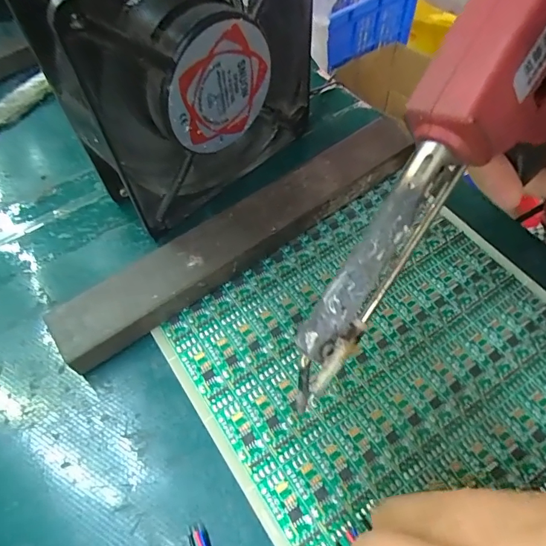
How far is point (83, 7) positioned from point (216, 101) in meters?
0.07

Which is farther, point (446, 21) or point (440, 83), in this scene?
point (446, 21)

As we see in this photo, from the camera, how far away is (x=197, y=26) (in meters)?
0.17

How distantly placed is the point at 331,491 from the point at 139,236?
0.15 m

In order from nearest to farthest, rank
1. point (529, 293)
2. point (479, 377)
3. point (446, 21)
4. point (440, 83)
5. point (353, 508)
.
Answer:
point (440, 83) < point (353, 508) < point (479, 377) < point (529, 293) < point (446, 21)

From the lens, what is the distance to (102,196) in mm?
248

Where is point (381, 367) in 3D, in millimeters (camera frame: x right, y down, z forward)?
(48, 42, 194)

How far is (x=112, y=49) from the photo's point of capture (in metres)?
0.15

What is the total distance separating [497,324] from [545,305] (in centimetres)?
2.6

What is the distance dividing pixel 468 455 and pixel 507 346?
2.12 inches

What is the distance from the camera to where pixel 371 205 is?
0.24 m

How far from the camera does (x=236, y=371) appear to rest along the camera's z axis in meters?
0.20

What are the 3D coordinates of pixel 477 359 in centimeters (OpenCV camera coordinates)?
(9.1, 3.9, 19.5)

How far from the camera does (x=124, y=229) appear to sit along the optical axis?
237 mm

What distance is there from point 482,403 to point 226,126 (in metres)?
0.17

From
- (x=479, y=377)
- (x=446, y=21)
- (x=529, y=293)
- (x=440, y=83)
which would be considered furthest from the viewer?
(x=446, y=21)

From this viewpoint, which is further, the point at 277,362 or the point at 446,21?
the point at 446,21

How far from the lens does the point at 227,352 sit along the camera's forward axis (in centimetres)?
20.0

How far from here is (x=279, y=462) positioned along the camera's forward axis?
0.17 m

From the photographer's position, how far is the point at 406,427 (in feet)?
0.59

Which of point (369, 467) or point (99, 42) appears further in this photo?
point (369, 467)

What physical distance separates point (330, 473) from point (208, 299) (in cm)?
9.5

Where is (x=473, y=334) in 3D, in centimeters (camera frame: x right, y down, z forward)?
(9.2, 2.8, 20.1)
